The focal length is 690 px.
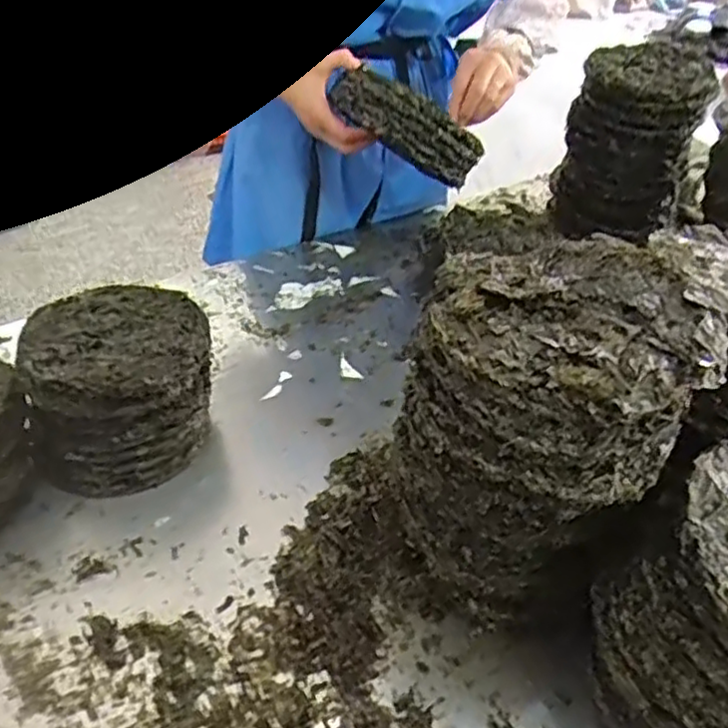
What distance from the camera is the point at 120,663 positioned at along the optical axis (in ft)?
2.096

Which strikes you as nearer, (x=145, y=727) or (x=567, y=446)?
(x=567, y=446)

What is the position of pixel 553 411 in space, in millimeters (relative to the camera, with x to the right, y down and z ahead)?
(126, 32, 462)

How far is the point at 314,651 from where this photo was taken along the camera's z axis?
2.130ft

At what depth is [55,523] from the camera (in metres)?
0.756

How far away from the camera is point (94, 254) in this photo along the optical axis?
265.6 centimetres

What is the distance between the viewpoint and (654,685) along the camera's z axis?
49.9 centimetres

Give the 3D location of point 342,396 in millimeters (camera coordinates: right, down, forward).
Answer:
(-29, 44, 934)

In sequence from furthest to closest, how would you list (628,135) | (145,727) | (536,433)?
(628,135)
(145,727)
(536,433)

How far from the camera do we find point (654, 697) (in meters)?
0.503

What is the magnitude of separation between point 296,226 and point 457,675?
2.636ft

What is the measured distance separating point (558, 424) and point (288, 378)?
1.781 feet

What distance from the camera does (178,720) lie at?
60.2cm

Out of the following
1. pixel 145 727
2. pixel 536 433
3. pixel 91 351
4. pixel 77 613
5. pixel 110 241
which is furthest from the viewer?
pixel 110 241

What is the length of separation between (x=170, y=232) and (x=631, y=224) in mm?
1959

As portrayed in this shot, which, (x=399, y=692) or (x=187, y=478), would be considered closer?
(x=399, y=692)

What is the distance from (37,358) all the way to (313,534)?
0.344 m

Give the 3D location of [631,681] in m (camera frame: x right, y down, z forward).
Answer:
(0.202, 0.239, 0.523)

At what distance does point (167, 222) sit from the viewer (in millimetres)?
2774

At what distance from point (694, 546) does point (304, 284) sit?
77.7 cm

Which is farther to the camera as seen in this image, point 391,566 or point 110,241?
point 110,241

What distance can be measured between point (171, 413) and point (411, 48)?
686 millimetres

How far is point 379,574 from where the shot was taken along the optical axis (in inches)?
28.36
